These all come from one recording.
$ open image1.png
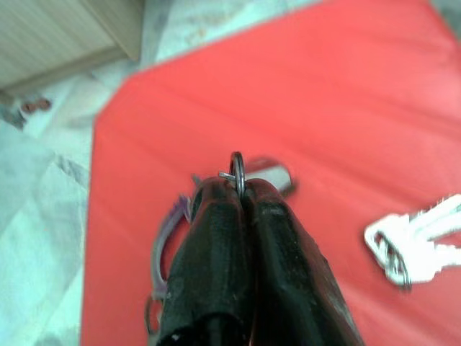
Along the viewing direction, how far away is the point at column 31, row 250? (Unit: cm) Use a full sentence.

In camera coordinates, the point at column 31, row 250 has a depth of 79.4 cm.

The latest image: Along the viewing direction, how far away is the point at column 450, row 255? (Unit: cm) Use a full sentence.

The camera depth at the point at column 450, row 255 is 12.2 cm.

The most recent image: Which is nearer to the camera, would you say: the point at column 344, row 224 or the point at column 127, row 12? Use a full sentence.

Measured from the camera, the closer of the point at column 344, row 224 and the point at column 127, row 12 is the point at column 344, row 224.

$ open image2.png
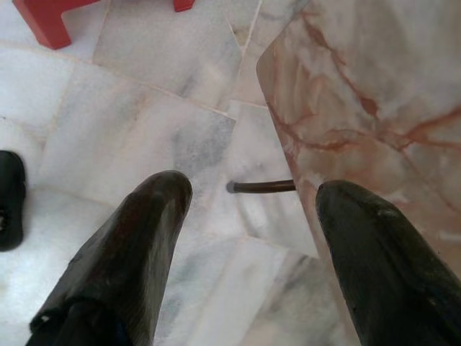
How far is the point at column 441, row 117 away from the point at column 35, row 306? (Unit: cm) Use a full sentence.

The distance from the point at column 441, row 117 to the point at column 35, row 306 is 74.8 cm.

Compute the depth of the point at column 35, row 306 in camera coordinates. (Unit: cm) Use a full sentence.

In this image, the depth of the point at column 35, row 306 is roughly 59.8 cm.

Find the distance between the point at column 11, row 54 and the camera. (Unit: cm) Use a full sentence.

The range from the camera to the point at column 11, row 54 is 58.1 cm.

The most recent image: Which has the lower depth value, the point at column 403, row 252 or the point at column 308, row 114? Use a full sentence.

In the depth comparison of the point at column 403, row 252 and the point at column 308, row 114, the closer one is the point at column 403, row 252.

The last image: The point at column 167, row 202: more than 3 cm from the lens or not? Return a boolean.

true

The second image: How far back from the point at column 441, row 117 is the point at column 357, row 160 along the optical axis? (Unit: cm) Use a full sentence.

The distance from the camera to the point at column 357, row 160 exceeds that to the point at column 441, row 117 by 9.6 cm.

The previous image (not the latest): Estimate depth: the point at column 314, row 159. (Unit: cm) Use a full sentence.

The camera is separated from the point at column 314, row 159 by 16.1 cm.

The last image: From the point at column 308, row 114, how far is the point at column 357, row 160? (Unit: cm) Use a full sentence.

The segment joining the point at column 308, row 114 and the point at column 357, row 160 has a length of 8.6 cm.

